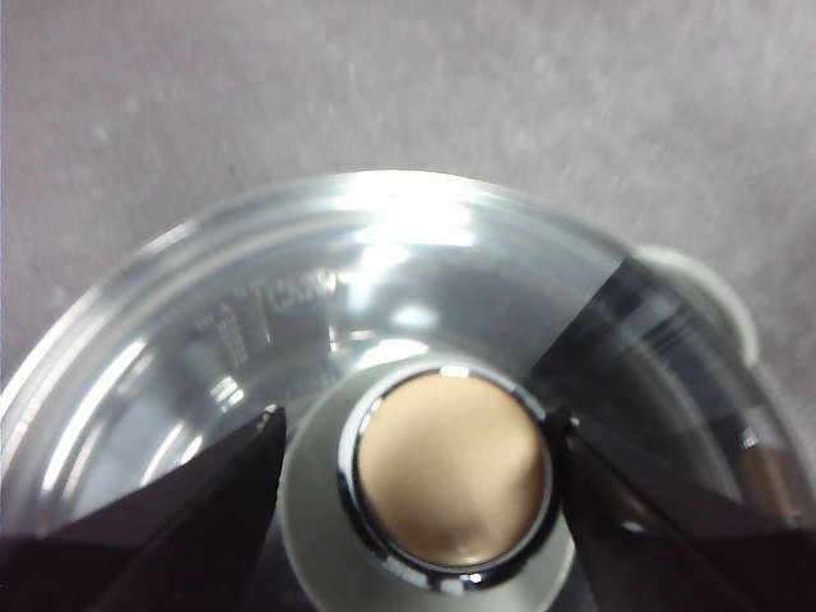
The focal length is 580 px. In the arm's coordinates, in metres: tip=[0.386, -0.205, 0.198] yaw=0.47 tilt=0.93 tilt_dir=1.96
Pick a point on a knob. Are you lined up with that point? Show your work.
Knob: at (449, 491)
Spot straight below the gripper: (417, 423)
Error right in the picture ~ 0.006 m
Error up in the picture ~ -0.017 m
Picture right, in the arm's axes = (cos(yaw), sin(yaw)) = (cos(0.47), sin(0.47)) = (0.892, 0.453)
Picture up, in the arm's axes = (-sin(yaw), cos(yaw)) = (-0.453, 0.892)
Move = error right * picture right + error up * picture up = 0.006 * (0.892, 0.453) + (-0.017) * (-0.453, 0.892) = (0.013, -0.012) m
New position = tip + move = (0.386, -0.205) + (0.013, -0.012) = (0.399, -0.217) m
Distance to move = sqrt(0.013**2 + (-0.012)**2) = 0.018 m
Lined up (within 0.02 m)? 0.018 < 0.02, so yes
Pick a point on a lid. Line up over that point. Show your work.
Lid: at (319, 306)
Spot straight below the gripper: (417, 423)
Error right in the picture ~ -0.031 m
Error up in the picture ~ 0.072 m
Picture right, in the arm's axes = (cos(yaw), sin(yaw)) = (cos(0.47), sin(0.47)) = (0.892, 0.453)
Picture up, in the arm's axes = (-sin(yaw), cos(yaw)) = (-0.453, 0.892)
Move = error right * picture right + error up * picture up = -0.031 * (0.892, 0.453) + 0.072 * (-0.453, 0.892) = (-0.060, 0.050) m
New position = tip + move = (0.386, -0.205) + (-0.060, 0.050) = (0.326, -0.155) m
Distance to move = sqrt((-0.060)**2 + 0.050**2) = 0.078 m
Lined up before moving (within 0.02 m)? 0.078 >= 0.02, so no
